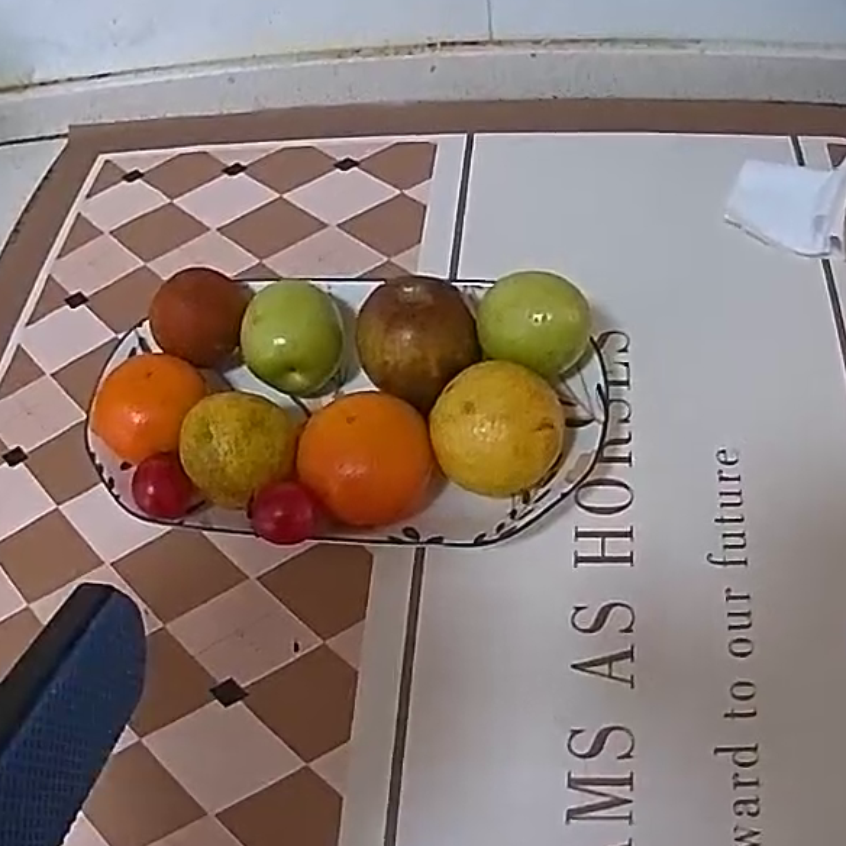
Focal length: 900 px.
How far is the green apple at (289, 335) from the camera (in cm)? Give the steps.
True size ~ 5.5 cm
Opposite edges: (243, 320), (344, 353)
Size in pixels = sqrt((344 - 243)**2 + (353 - 320)**2) = 106 px
Distance = focal length * true size / size in pixels = 900 * 5.5 / 106 = 46.7 cm
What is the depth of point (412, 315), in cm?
43.0
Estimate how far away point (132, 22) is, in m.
0.594
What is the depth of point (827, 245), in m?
0.514
